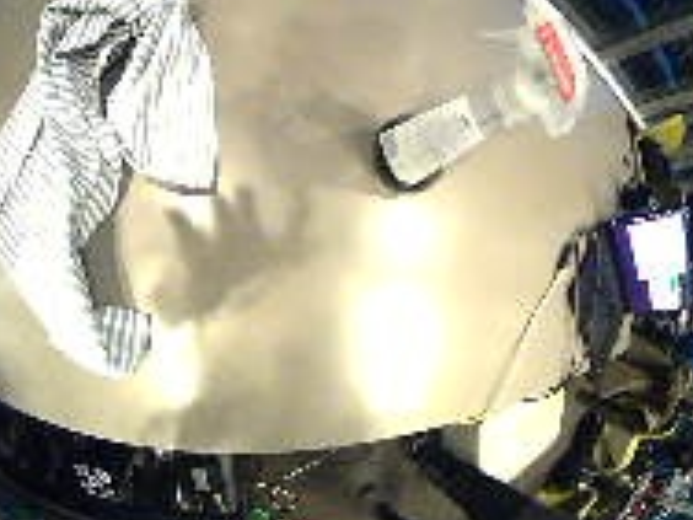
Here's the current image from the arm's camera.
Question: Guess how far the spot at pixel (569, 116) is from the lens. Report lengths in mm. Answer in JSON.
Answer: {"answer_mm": 122}

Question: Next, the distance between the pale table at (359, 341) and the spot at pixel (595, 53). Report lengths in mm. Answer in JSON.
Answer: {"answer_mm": 2934}

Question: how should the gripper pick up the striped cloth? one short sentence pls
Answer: Pinch a raised fold of the fabric and lift slowly so it doesn't drag across the table.

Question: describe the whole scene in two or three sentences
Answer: A pale, shiny tabletop holds a striped cloth on the left and a spray bottle lying on its side at the upper right. Bright light reflects off the surface and a hand-like shadow falls across the middle. Beyond the table edge there's a cluttered area with cables and a lit screen.

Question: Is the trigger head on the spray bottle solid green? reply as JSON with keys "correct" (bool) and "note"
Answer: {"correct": false, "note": "The head is whitish with a red part, not solid green."}

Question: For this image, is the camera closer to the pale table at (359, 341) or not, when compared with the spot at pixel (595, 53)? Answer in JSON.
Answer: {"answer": true}

